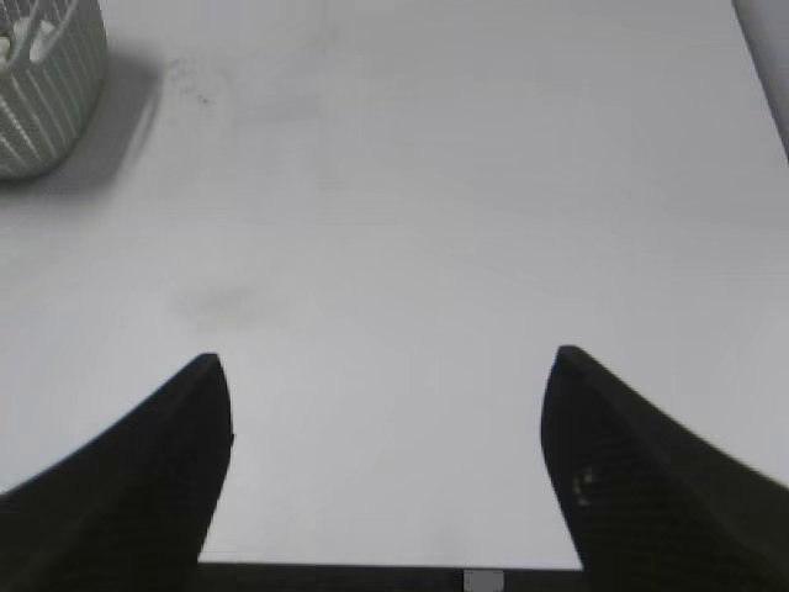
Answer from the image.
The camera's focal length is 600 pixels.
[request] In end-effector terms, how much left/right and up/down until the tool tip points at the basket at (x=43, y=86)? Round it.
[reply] 21 cm to the left and 2 cm up
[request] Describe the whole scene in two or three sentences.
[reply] A mostly bare, pale surface fills the view, with part of a grey-green container showing in the upper left corner. Two dark gripper fingers reach in from the bottom corners, and there is nothing between them on the surface.
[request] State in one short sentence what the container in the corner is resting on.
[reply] The container is on the pale, flat surface.
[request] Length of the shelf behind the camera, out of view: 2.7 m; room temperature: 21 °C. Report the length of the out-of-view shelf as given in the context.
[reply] 2.7 m
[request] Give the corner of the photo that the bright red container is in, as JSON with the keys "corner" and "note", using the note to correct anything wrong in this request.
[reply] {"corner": "upper left", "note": "The container is not bright red; it is a dull grey-green."}
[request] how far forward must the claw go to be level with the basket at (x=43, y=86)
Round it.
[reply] About 29 cm
